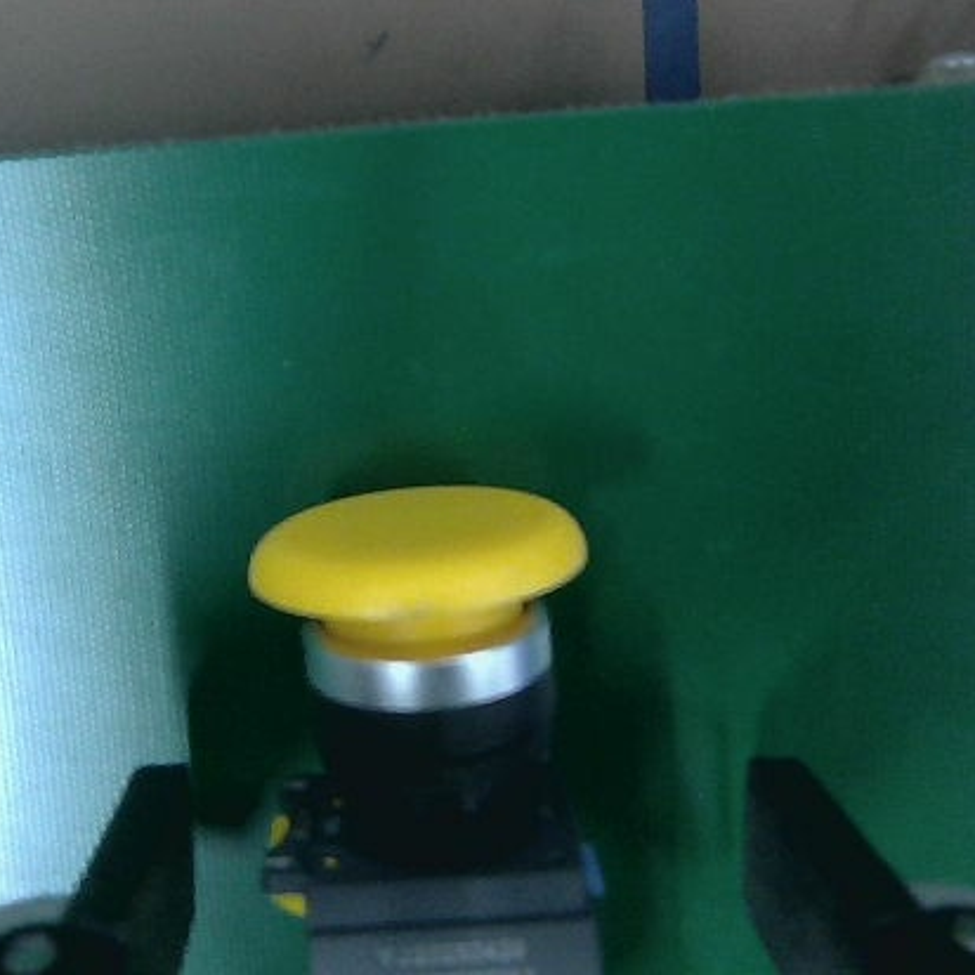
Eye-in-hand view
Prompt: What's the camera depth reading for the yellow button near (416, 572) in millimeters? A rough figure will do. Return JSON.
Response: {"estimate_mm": 126}

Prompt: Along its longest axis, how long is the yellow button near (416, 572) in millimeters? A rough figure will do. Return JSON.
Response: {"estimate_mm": 40}

